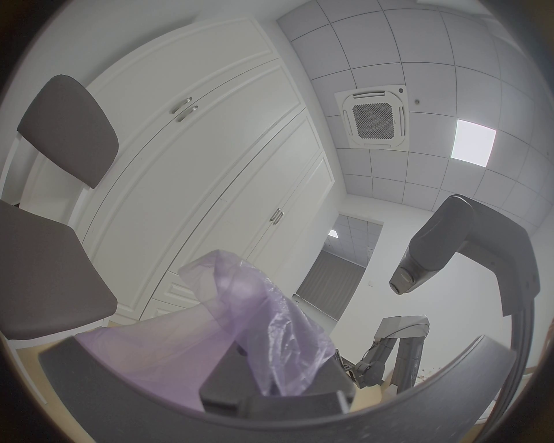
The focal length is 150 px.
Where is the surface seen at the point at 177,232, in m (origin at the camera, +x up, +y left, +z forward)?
(-0.044, 0.453, 0.603)

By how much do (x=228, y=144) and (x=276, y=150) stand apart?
12.40 inches

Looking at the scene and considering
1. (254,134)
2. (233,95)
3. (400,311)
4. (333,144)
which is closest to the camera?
(233,95)

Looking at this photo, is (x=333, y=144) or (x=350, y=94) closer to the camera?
(x=350, y=94)

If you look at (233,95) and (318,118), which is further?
(318,118)

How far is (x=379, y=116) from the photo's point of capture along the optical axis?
1353 millimetres

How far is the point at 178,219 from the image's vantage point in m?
0.59

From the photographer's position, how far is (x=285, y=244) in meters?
1.18

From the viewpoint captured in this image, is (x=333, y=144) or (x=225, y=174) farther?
(x=333, y=144)

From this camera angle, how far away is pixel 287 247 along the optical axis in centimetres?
120.5

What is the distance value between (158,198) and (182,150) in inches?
8.73

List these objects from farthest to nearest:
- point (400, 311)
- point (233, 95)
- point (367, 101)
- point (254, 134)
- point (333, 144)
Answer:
point (333, 144), point (400, 311), point (367, 101), point (254, 134), point (233, 95)

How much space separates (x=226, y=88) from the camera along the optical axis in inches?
21.42

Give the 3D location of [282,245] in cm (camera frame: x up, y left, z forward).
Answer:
(-17.6, -4.4, 114.9)

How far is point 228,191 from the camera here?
0.73m

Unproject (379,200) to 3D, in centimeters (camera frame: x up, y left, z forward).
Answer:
(44.6, -205.4, 261.5)

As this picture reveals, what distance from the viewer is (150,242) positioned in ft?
1.73

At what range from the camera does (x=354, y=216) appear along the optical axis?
283.0cm

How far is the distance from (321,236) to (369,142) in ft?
5.91

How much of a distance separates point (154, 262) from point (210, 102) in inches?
30.43

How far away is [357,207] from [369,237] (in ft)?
5.50

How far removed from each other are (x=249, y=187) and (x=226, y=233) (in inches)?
11.10

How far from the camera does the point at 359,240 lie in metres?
4.42
